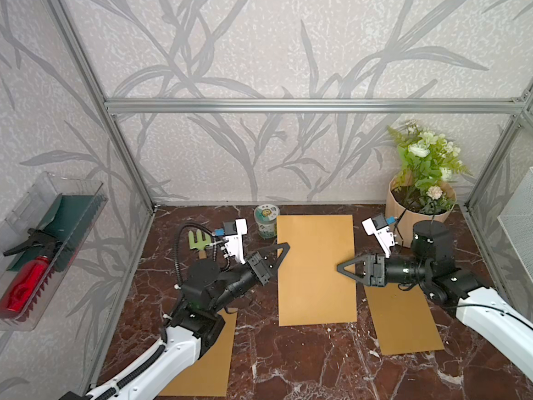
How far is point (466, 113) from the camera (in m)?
1.013
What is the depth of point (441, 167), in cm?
92.9
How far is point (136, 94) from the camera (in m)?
0.948
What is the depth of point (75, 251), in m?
0.700
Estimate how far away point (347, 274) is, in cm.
70.9
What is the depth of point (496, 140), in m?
1.070
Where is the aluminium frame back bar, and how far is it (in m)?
(320, 104), 0.970 m
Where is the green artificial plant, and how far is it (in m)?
(429, 164), 0.926 m
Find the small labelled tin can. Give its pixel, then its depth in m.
(266, 215), 1.086 m
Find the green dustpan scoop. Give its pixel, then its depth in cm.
(67, 217), 76.7 cm
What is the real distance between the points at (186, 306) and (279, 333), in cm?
35.1
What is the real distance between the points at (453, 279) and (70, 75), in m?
1.004
